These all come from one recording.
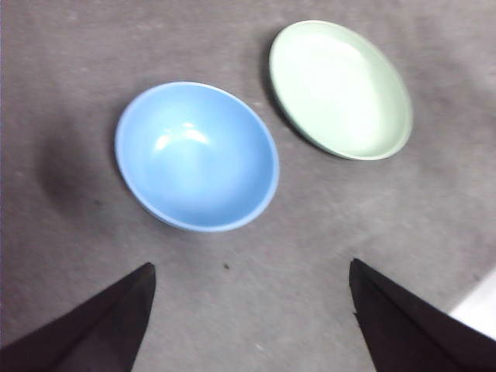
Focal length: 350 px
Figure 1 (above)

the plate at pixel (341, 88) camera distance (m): 0.47
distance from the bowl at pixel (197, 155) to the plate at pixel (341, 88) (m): 0.23
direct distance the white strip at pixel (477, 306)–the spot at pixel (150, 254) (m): 0.38
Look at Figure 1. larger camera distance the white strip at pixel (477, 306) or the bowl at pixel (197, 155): white strip
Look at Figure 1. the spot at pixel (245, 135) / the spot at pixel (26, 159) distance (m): 0.19
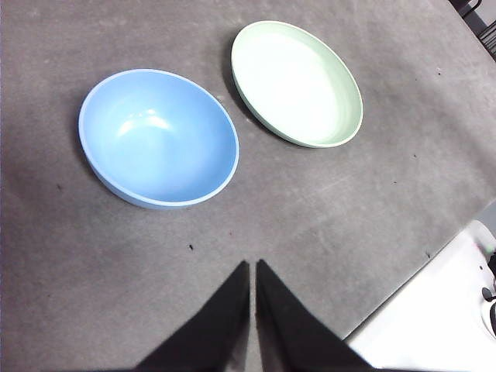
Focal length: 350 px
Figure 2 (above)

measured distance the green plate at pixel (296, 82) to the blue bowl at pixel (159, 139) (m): 0.23
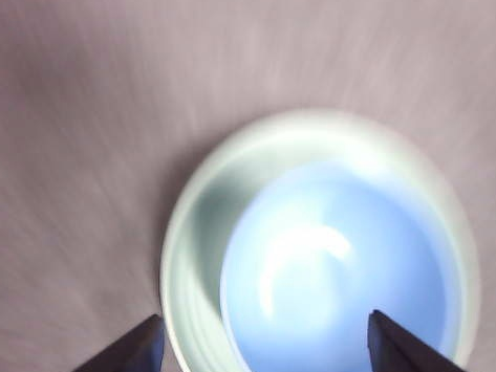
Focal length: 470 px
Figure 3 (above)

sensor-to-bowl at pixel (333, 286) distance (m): 0.31
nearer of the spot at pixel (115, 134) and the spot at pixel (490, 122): spot at pixel (115, 134)
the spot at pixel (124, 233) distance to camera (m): 0.29
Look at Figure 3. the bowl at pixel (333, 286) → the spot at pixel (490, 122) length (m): 0.19
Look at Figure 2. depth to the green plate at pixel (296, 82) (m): 0.49
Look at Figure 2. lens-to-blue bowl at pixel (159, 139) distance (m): 0.35
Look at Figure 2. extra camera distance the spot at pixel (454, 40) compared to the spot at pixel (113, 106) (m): 0.49
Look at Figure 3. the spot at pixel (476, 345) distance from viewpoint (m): 0.32
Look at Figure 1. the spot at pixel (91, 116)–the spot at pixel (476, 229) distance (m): 0.49
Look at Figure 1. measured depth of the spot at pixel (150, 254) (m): 0.30
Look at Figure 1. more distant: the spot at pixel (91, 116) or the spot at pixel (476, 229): spot at pixel (476, 229)
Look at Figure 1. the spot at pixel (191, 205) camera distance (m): 0.32
